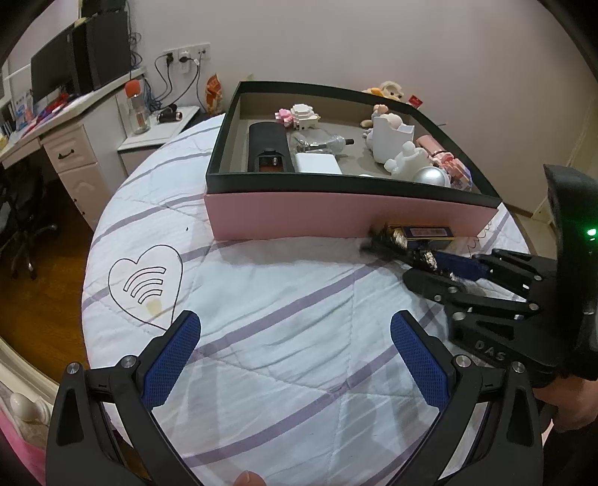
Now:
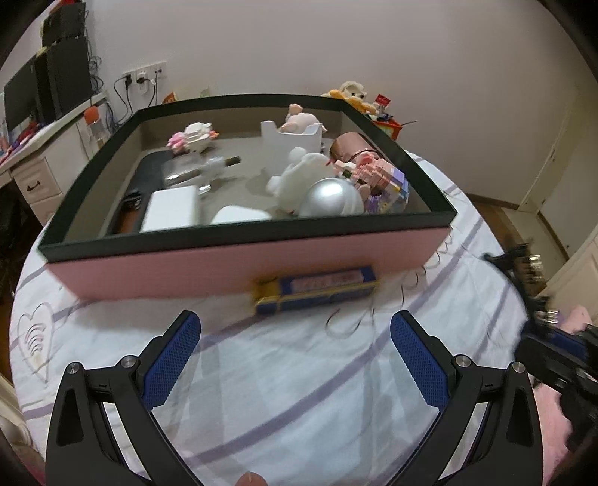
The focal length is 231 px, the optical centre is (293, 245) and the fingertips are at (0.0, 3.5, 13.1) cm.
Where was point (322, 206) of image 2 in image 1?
[430, 183]
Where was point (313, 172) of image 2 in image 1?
[420, 160]
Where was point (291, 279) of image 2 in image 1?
[408, 227]
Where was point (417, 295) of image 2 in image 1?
[477, 252]
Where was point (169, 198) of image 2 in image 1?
[313, 159]
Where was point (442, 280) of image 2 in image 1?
[489, 246]
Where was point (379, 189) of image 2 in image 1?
[455, 178]
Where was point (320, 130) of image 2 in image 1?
[413, 131]
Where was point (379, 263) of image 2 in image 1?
[453, 227]
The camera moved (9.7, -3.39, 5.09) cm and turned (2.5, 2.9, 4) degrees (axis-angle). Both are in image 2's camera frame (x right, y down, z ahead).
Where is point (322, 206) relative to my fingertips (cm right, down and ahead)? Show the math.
Match in image 1: (430, 183)
Lens distortion: too large to triangulate
Depth by eye ≈ 14.1 cm
Right of the camera = (x - centre x) * depth / focal length = (322 - 293) * 14.1 / 231 = 1.8 cm
Down from the camera = (y - centre y) * depth / focal length = (206 - 245) * 14.1 / 231 = -2.4 cm
From the fingertips = (right, down, depth) - fingertips = (1.8, -2.4, 14.1) - (0.0, 3.5, 13.1) = (1.8, -5.9, 1.0) cm
Is that point where the fingertips would close? no
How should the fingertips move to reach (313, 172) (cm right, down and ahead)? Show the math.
Match in image 1: (420, 160)
Lens distortion: too large to triangulate
Depth by eye ≈ 14.9 cm
Right of the camera ≈ 1.3 cm
Down from the camera ≈ -4.9 cm
From the fingertips = (right, down, depth) - fingertips = (1.3, -4.9, 14.9) - (0.0, 3.5, 13.1) = (1.3, -8.4, 1.8) cm
Is that point where the fingertips would close? no
